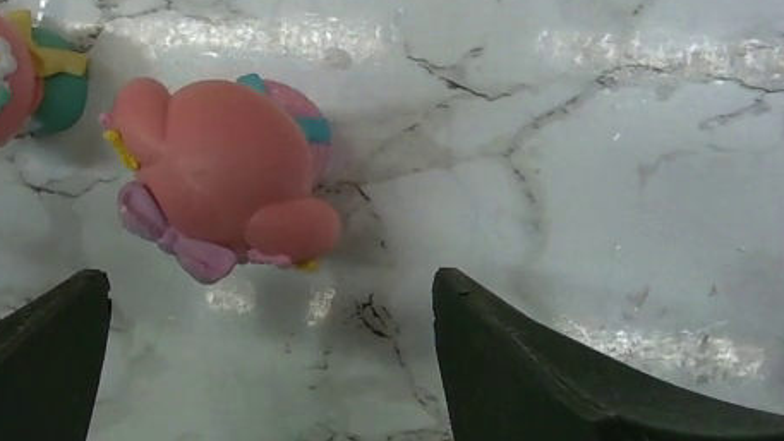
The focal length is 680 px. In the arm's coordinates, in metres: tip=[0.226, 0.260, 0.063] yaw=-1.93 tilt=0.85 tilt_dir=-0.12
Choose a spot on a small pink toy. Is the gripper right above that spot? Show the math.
Small pink toy: at (229, 157)
Spot straight below the gripper: (317, 259)
Offset right in the image: about -0.006 m
Offset up in the image: about 0.029 m
Image right, in the arm's axes = (cos(yaw), sin(yaw)) = (cos(-1.93), sin(-1.93)) = (-0.352, -0.936)
Image up, in the arm's axes = (-sin(yaw), cos(yaw)) = (0.936, -0.352)
Move = offset right * image right + offset up * image up = -0.006 * (-0.352, -0.936) + 0.029 * (0.936, -0.352) = (0.029, -0.005) m
Target = tip + move = (0.226, 0.260) + (0.029, -0.005) = (0.255, 0.255) m
Distance to move = sqrt(0.029^2 + (-0.005)^2) = 0.029 m
Lined up (within 0.02 m)? 0.029 >= 0.02, so no
